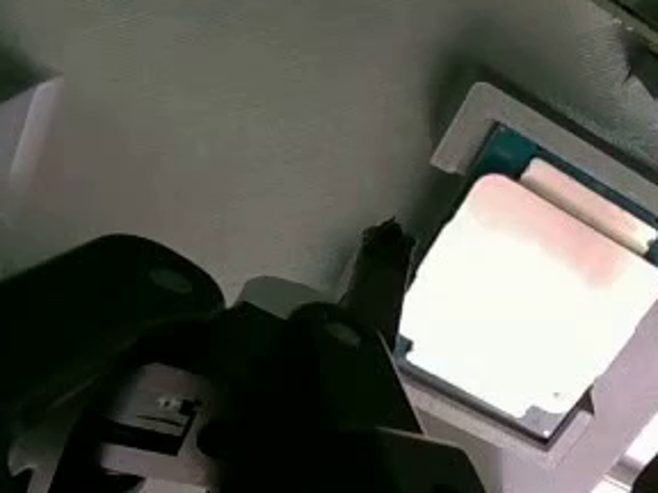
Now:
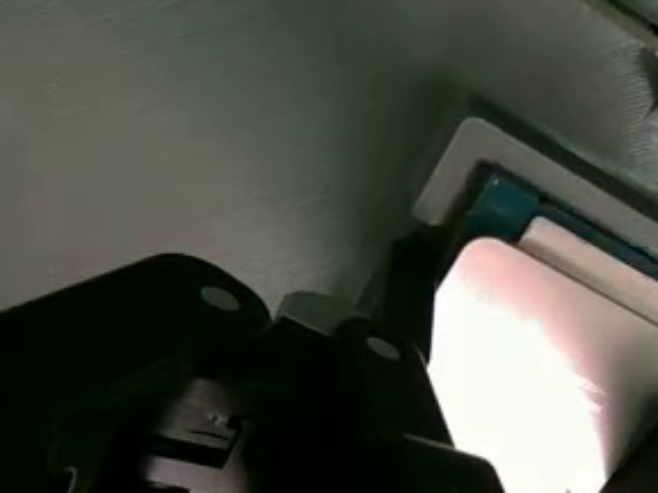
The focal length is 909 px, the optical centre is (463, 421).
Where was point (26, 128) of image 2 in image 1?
[111, 94]
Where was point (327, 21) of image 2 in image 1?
[362, 5]
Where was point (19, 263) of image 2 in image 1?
[99, 210]
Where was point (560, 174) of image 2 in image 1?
[553, 129]
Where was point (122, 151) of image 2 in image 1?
[190, 114]
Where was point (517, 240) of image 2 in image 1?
[518, 177]
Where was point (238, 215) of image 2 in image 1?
[285, 168]
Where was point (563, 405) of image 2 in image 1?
[555, 326]
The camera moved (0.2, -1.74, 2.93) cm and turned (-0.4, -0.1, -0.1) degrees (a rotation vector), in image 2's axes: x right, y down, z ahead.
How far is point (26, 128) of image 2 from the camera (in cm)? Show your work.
Match in image 1: (111, 94)
Lens distortion: small
Without the rotation = (111, 94) rotated by (0.4, 0.1, 0.1) degrees = (113, 86)
Disparity in x = 113 − 26 = 87 px
Pixels from centre = 113 − 463 = -350 px
Depth = (focal length × move right − pixels from centre × move ahead) / disparity = (909 × 0.2 − (-350) × 2.93) / 87 = (181.8 − (-1025.5)) / 87 = 1207.3 / 87 = 13.9 cm
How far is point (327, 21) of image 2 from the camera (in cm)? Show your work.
Match in image 1: (362, 5)
Lens distortion: small
Without the rotation = (362, 5) rotated by (0.4, 0.1, 0.1) degrees = (364, -3)
Disparity in x = 364 − 327 = 37 px
Pixels from centre = 364 − 463 = -99 px
Depth = (focal length × move right − pixels from centre × move ahead) / disparity = (909 × 0.2 − (-99) × 2.93) / 37 = (181.8 − (-290.07)) / 37 = 471.87 / 37 = 12.8 cm
